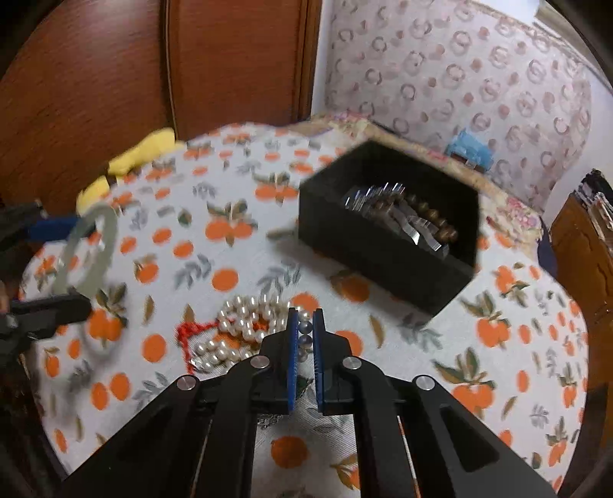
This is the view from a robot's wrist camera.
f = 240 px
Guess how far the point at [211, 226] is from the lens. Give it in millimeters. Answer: 203 mm.
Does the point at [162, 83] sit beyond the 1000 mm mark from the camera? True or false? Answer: False.
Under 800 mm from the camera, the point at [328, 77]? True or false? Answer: False.
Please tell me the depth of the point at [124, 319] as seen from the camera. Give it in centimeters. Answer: 14 cm.
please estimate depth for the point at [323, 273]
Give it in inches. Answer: 7 in.
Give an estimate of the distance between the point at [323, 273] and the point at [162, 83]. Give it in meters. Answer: 0.87 m.
